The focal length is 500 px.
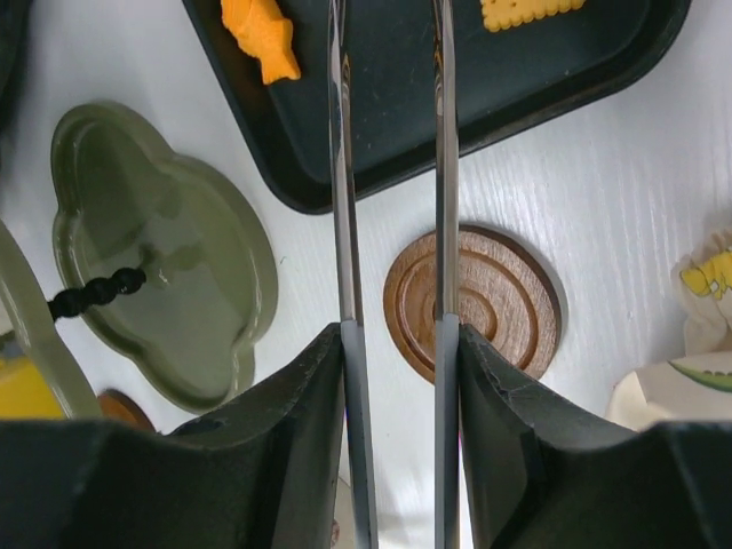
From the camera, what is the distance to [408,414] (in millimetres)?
353

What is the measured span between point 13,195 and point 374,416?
45.8 cm

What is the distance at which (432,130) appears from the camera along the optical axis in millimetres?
266

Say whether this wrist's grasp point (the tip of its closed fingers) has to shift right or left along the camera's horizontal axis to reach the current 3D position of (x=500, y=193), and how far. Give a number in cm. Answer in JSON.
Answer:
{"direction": "right", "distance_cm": 6.1}

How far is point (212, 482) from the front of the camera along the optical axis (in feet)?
0.16

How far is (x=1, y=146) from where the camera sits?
523mm

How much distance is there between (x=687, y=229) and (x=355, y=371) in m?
0.18

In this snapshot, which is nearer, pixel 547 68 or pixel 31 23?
pixel 547 68

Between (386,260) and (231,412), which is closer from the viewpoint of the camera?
(231,412)

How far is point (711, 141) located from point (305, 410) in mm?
211

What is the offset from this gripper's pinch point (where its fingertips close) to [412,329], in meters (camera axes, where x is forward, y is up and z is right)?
(0.163, -0.018, 0.019)

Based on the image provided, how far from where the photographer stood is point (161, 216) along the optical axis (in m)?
0.42

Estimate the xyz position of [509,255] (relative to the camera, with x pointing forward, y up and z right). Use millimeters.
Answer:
(259, 10, 77)

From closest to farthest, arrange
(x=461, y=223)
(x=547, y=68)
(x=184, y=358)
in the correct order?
(x=547, y=68) → (x=461, y=223) → (x=184, y=358)

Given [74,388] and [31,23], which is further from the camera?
[31,23]

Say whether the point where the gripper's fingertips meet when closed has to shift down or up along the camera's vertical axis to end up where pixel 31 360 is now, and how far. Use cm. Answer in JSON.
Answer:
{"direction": "down", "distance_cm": 3.1}

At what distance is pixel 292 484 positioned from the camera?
0.07m

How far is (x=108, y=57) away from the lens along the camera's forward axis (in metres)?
0.39

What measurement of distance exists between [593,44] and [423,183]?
0.11 m

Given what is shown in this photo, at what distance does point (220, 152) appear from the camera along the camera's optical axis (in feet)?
1.19

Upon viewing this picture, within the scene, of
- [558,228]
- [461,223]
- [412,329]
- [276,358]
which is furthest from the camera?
[276,358]

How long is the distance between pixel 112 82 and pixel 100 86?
1.8 centimetres

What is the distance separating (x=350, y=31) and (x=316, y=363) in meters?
0.22

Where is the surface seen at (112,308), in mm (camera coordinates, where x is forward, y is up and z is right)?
(511, -34, -250)

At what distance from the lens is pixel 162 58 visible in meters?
0.36

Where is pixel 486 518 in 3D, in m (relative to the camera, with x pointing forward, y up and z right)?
(0.084, -0.042, 0.021)

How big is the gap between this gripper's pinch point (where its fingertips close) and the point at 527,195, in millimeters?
139
